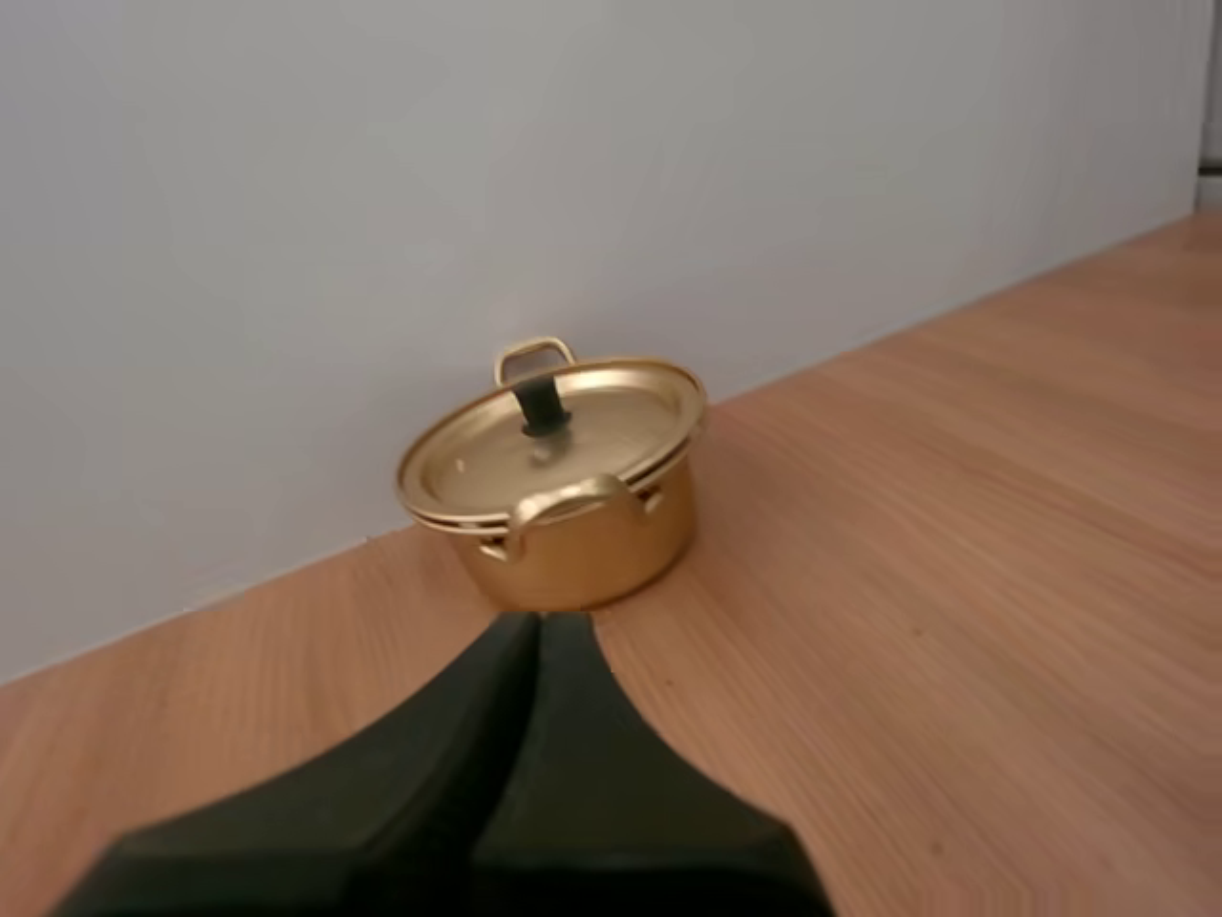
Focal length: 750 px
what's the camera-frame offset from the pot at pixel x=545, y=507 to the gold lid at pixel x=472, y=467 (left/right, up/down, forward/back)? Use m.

left 0.047, then up 0.015, then forward 0.087

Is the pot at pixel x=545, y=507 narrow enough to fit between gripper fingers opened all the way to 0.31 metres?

yes

